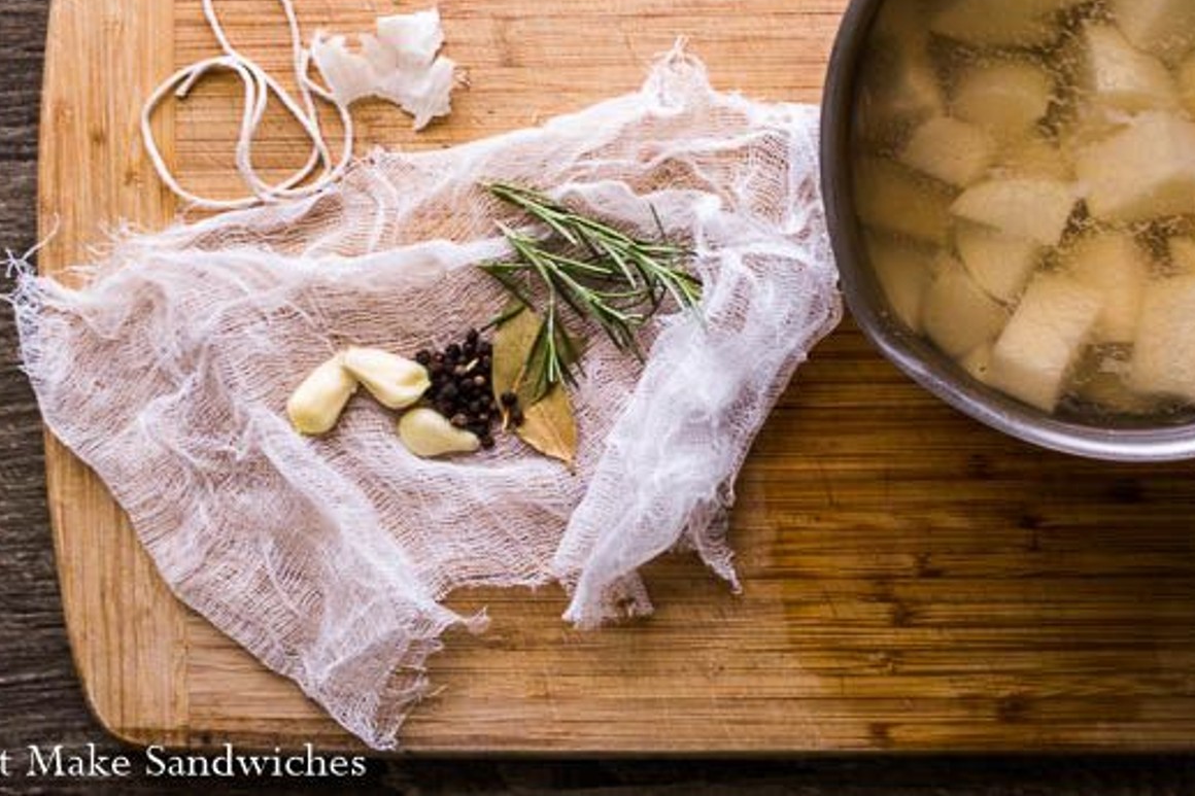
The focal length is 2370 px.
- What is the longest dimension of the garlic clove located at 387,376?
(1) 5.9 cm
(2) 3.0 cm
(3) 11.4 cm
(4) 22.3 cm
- 2
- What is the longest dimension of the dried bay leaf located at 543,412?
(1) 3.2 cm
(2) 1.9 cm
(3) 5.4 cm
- 3
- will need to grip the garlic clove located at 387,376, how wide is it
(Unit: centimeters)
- 1.6 cm.
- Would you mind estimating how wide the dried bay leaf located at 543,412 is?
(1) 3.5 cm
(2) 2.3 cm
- 2
